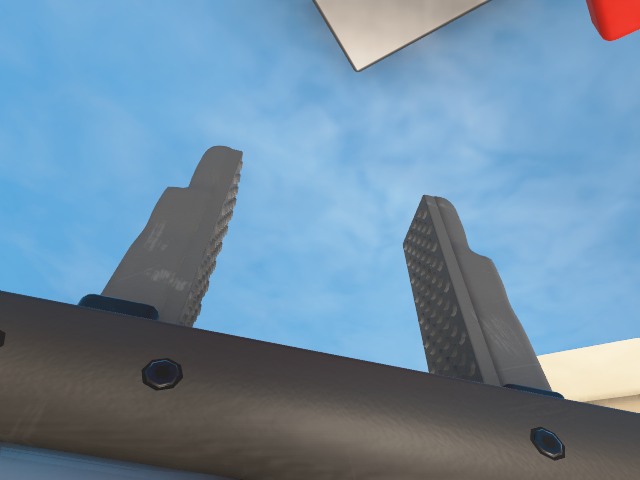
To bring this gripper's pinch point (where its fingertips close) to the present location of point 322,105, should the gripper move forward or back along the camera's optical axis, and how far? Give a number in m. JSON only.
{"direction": "forward", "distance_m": 0.059}

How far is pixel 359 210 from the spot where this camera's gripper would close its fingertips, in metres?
0.10

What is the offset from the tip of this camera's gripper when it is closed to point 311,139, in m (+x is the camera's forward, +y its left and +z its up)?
(0.071, 0.006, 0.034)

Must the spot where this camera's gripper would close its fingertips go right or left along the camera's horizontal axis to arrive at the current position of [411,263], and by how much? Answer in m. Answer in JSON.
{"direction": "right", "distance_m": 0.025}

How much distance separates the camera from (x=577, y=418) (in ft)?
0.23

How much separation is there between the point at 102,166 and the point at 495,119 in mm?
196

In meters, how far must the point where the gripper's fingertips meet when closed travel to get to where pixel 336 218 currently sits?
0.10

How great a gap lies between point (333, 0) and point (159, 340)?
0.470 feet

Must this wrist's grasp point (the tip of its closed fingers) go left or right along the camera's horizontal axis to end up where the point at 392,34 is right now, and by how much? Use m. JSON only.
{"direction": "right", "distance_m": 0.023}

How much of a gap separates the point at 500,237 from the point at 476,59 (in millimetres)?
95

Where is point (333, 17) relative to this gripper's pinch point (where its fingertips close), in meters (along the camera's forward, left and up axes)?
(0.018, -0.002, 0.066)

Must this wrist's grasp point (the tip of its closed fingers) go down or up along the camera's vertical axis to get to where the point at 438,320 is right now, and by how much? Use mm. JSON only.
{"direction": "down", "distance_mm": 32}

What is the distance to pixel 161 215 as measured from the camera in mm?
106

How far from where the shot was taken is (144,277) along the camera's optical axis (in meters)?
0.09

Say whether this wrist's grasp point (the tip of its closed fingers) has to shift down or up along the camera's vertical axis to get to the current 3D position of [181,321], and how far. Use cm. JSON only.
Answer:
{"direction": "down", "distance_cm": 2.7}

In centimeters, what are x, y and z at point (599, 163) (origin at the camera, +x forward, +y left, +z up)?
(20.8, -12.0, 3.3)

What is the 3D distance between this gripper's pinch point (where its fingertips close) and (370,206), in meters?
0.10

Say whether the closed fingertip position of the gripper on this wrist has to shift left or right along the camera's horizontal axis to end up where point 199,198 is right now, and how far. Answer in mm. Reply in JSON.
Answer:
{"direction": "left", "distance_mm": 31}

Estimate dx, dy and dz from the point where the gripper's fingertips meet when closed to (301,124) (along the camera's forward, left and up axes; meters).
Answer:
(0.067, 0.011, 0.040)

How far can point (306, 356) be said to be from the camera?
0.07m
